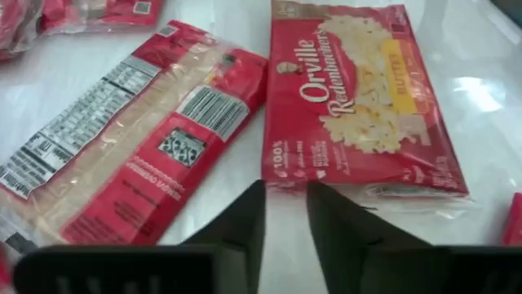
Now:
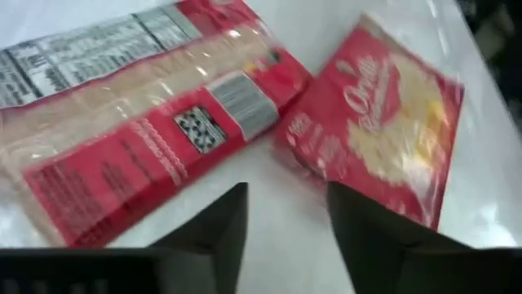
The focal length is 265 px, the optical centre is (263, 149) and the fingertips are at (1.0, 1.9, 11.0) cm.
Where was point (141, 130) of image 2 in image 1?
[135, 167]
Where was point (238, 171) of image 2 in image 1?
[228, 170]
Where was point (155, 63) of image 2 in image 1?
[130, 109]
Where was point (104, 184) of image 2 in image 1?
[121, 220]
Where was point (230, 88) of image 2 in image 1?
[197, 103]
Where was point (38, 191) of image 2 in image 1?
[74, 242]
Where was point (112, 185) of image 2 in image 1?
[126, 219]
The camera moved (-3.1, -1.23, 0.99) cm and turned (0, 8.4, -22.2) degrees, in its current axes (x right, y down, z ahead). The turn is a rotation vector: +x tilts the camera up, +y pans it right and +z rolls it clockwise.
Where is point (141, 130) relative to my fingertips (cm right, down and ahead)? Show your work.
In image 1: (135, 167)
Lens distortion: small
Corrected for the turn = (135, 167) rotated by (0, -8.4, 22.2) degrees = (87, 107)
Shift in x = 87 − 141 = -54 px
Pixels from centre = 87 − 263 = -176 px
Depth = (focal length × move right − pixels from centre × move ahead) / shift = (265 × (-3.1) − (-176) × 0.99) / (-54) = (-821.5 − (-174.24)) / (-54) = -647.26 / (-54) = 12.0 cm
Right of the camera = (x − centre x) × depth / focal length = (141 − 263) × 12.0 / 265 = -5.5 cm
Down from the camera = (y − centre y) × depth / focal length = (130 − 149) × 12.0 / 265 = -0.9 cm
Offset = (right, down, depth) − fingertips = (-5.5, -0.9, 12.0) − (1.0, 1.9, 11.0) = (-6.5, -2.8, 1.0) cm
Between the fingers? no
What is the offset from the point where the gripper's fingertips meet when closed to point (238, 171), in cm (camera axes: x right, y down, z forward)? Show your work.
In image 1: (228, 170)
Lens distortion: small
Corrected for the turn = (228, 170) rotated by (0, -8.4, 22.2) degrees = (183, 148)
Shift in x = 183 − 238 = -55 px
Pixels from centre = 183 − 263 = -80 px
Depth = (focal length × move right − pixels from centre × move ahead) / shift = (265 × (-3.1) − (-80) × 0.99) / (-55) = (-821.5 − (-79.2)) / (-55) = -742.3 / (-55) = 13.5 cm
Right of the camera = (x − centre x) × depth / focal length = (238 − 263) × 13.5 / 265 = -1.3 cm
Down from the camera = (y − centre y) × depth / focal length = (171 − 149) × 13.5 / 265 = 1.1 cm
Offset = (right, down, depth) − fingertips = (-1.3, 1.1, 13.5) − (1.0, 1.9, 11.0) = (-2.3, -0.8, 2.5) cm
Between the fingers? no
